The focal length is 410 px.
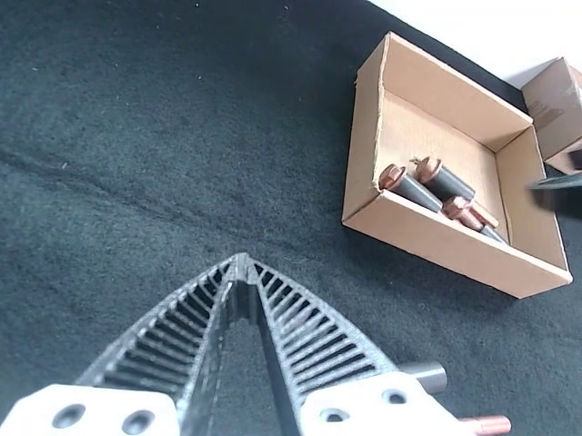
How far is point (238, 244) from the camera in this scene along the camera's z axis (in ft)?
0.684

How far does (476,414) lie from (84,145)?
0.827 ft

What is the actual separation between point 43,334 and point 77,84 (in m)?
0.125

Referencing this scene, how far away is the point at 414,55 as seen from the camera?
0.293m

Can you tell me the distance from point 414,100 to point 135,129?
0.709 ft

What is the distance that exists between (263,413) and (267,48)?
238 millimetres

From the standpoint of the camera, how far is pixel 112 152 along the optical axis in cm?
20.1

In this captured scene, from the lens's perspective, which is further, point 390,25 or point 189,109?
point 390,25

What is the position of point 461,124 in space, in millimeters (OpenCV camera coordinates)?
(145, -70, 338)

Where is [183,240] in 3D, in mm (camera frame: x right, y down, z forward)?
(-48, 14, 196)

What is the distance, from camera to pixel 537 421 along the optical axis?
251 mm

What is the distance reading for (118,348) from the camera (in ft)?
0.288

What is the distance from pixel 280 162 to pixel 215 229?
0.069m

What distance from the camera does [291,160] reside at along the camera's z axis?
0.259 meters

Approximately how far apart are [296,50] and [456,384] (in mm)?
252

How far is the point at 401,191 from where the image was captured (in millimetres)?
271

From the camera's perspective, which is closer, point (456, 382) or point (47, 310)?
point (47, 310)

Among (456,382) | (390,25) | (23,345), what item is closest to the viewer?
(23,345)

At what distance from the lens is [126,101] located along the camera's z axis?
219mm

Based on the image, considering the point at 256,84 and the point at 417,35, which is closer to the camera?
the point at 256,84

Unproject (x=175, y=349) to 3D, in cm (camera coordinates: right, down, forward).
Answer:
(-2.4, 3.0, 9.0)

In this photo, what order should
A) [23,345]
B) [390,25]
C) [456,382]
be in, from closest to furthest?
[23,345] < [456,382] < [390,25]

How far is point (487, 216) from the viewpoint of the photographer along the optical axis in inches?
11.38
